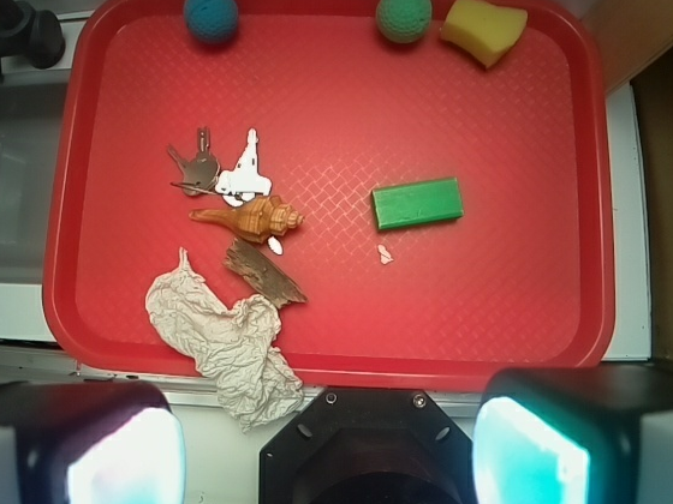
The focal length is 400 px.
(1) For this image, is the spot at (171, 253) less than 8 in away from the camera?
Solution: No
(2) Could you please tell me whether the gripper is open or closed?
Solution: The gripper is open.
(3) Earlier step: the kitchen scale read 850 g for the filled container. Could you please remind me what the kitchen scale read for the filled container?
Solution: 850 g
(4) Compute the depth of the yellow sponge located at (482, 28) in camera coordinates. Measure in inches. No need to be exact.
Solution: 12
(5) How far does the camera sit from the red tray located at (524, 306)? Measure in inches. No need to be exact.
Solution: 12
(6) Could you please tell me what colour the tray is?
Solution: The tray is red.
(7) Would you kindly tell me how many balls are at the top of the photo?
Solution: There are two balls at the top of the photo.
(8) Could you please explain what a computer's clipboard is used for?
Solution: A clipboard temporarily holds copied or cut data so that it can be pasted elsewhere.
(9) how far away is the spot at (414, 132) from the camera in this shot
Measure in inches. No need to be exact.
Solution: 12
